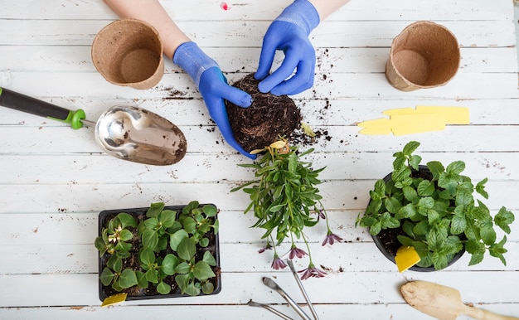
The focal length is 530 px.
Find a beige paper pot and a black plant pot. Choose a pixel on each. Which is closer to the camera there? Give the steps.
Beige paper pot: pixel (423, 57), depth ≈ 84.7 cm
Black plant pot: pixel (150, 291), depth ≈ 74.2 cm
Compare the depths: 74.2 < 84.7
Answer: black plant pot
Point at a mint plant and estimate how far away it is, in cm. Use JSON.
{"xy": [436, 210], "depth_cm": 68.0}
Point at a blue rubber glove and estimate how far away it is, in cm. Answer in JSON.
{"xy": [212, 89], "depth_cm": 77.6}
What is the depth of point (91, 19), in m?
0.851
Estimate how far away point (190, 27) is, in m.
0.852
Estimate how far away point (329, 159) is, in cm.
83.1
